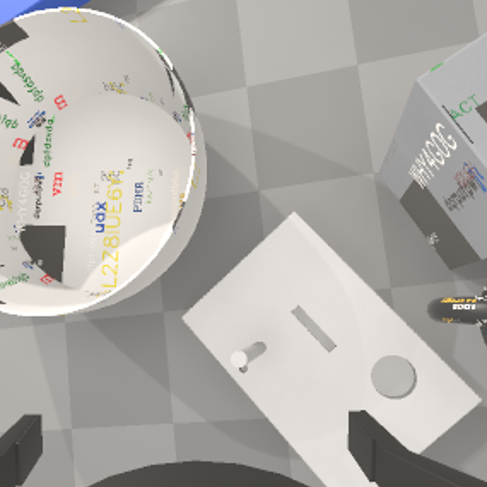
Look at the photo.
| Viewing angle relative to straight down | 11 deg |
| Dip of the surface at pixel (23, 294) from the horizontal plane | 80 deg |
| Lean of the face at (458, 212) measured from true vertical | 0 deg |
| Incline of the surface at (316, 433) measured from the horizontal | 0 deg |
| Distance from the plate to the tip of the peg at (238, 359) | 7 centimetres |
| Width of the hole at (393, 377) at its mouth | 2 centimetres |
